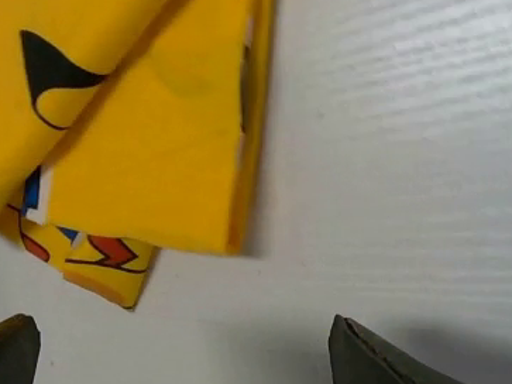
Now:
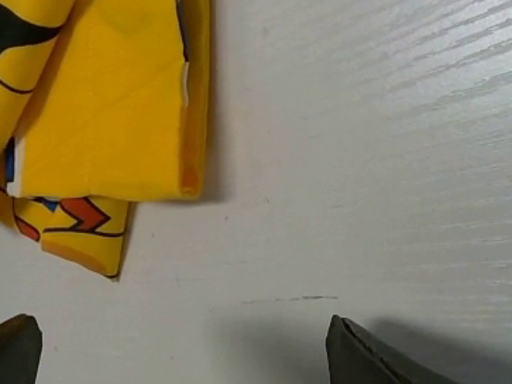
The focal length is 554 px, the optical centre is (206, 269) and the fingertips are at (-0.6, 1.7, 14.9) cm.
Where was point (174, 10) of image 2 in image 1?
[237, 85]
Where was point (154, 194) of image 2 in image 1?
[197, 247]
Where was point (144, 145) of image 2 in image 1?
[191, 203]
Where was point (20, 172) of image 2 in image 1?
[46, 202]
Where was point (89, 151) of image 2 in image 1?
[129, 197]
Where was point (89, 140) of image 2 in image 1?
[130, 186]
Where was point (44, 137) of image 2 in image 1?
[77, 174]
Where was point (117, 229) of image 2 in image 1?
[141, 266]
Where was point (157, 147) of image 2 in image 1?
[204, 206]
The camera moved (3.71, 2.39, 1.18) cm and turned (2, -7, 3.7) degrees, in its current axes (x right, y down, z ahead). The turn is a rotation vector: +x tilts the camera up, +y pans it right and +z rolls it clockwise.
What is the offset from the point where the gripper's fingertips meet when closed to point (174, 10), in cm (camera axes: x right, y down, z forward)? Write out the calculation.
Match in image 1: (237, 85)
Lens distortion: small
Without the rotation = (237, 85) rotated by (-2, 7, -3.7) degrees = (294, 100)
Parallax in x = 294 - 174 = 120 px
Pixels from centre = 294 - 206 = 88 px
Depth = (focal length × move right - pixels from centre × move ahead) / parallax = (554 × 3.71 - 88 × 1.18) / 120 = (2055.34 - 103.84) / 120 = 1951.5 / 120 = 16.3 cm
Right of the camera = (x - centre x) × depth / focal length = (174 - 206) × 16.3 / 554 = -0.9 cm
Down from the camera = (y - centre y) × depth / focal length = (10 - 269) × 16.3 / 554 = -7.6 cm
From the fingertips = (right, down, depth) - fingertips = (-0.9, -7.6, 16.3) - (-0.6, 1.7, 14.9) = (-0.3, -9.3, 1.4) cm
Would closing now pinch that exact spot? no
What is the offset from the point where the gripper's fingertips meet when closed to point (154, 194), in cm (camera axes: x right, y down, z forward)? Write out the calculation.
Match in image 1: (197, 247)
Lens distortion: small
Without the rotation = (197, 247) rotated by (-2, 7, -3.7) degrees = (264, 265)
Parallax in x = 264 - 154 = 110 px
Pixels from centre = 264 - 206 = 58 px
Depth = (focal length × move right - pixels from centre × move ahead) / parallax = (554 × 3.71 - 58 × 1.18) / 110 = (2055.34 - 68.44) / 110 = 1986.9 / 110 = 18.1 cm
Right of the camera = (x - centre x) × depth / focal length = (154 - 206) × 18.1 / 554 = -1.7 cm
Down from the camera = (y - centre y) × depth / focal length = (194 - 269) × 18.1 / 554 = -2.5 cm
From the fingertips = (right, down, depth) - fingertips = (-1.7, -2.5, 18.1) - (-0.6, 1.7, 14.9) = (-1.1, -4.2, 3.2) cm
Would closing now pinch that exact spot? no
